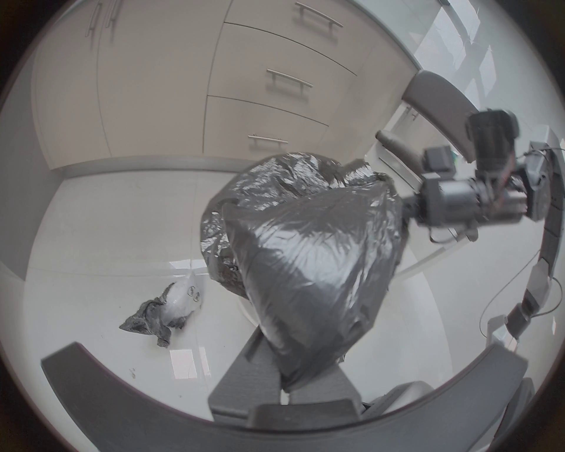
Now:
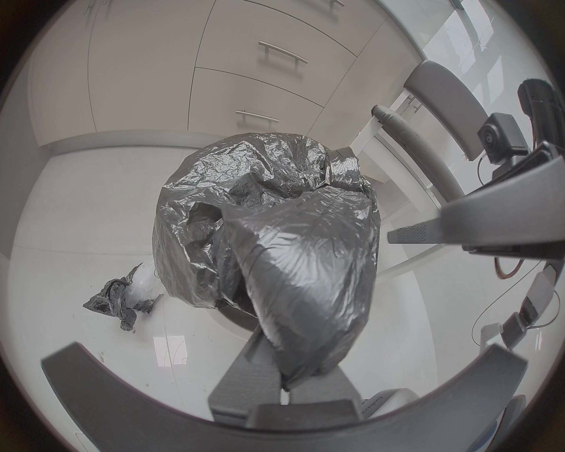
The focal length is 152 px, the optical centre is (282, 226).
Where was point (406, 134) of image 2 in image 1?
[407, 156]
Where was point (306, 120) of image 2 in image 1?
[313, 139]
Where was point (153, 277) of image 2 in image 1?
[186, 295]
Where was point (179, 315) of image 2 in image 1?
[210, 329]
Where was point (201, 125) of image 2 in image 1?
[215, 149]
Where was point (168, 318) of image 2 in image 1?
[200, 332]
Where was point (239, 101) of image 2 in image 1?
[250, 126]
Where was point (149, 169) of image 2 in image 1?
[168, 192]
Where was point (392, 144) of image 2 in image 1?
[395, 165]
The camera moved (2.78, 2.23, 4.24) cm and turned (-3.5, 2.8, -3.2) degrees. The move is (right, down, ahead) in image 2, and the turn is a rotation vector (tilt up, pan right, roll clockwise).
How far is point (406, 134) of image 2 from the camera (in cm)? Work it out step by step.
Same point in image 1: (407, 156)
Lens distortion: too large to triangulate
Depth ~ 19.8 cm
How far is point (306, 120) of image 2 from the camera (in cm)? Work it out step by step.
Same point in image 1: (313, 139)
Lens distortion: too large to triangulate
Depth ~ 51.0 cm
